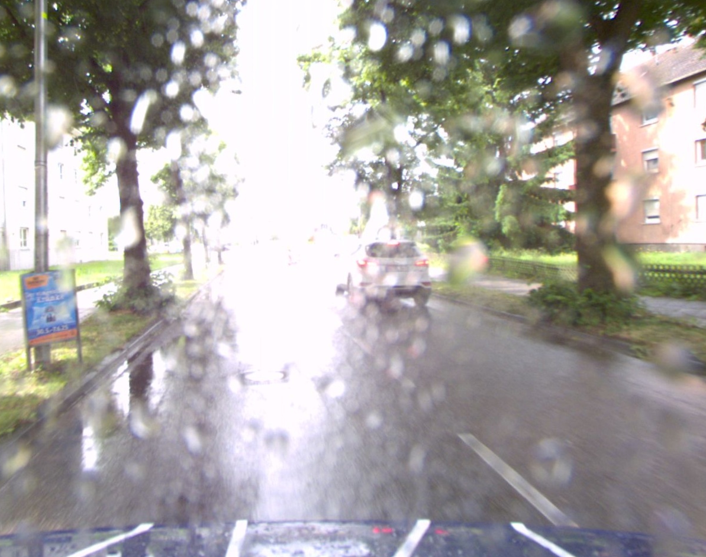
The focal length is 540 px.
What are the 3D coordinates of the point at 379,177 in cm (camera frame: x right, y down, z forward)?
(81, -427, 2323)

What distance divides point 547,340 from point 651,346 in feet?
5.59

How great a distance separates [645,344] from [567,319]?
135 cm

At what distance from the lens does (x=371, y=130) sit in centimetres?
2224

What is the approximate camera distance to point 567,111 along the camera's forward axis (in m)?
10.4

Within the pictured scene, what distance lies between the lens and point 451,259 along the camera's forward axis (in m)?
27.9

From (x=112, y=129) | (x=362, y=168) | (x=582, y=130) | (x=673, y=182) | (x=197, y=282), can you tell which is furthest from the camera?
(x=673, y=182)

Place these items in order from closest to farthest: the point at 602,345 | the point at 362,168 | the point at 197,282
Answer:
the point at 602,345, the point at 197,282, the point at 362,168

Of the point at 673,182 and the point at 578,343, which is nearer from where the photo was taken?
the point at 578,343

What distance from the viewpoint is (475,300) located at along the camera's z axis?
48.0ft

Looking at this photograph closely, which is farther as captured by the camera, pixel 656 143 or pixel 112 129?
pixel 656 143

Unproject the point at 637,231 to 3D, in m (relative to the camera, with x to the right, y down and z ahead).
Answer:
(15.69, -2.85, 35.12)

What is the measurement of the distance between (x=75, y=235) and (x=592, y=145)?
41.9 m

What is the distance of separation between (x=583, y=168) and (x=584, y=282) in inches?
74.6

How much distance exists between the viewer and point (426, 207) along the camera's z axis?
910 inches

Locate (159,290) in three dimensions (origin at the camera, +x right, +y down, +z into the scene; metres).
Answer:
(-4.28, 0.28, 11.15)

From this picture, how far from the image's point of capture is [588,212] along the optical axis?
9.88 meters

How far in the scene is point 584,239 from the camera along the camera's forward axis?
996cm

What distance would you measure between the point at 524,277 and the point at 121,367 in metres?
16.2

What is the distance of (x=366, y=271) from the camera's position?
12095 mm

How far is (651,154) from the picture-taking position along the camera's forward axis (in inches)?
1329

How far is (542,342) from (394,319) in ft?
9.53

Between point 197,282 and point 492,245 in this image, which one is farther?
point 492,245
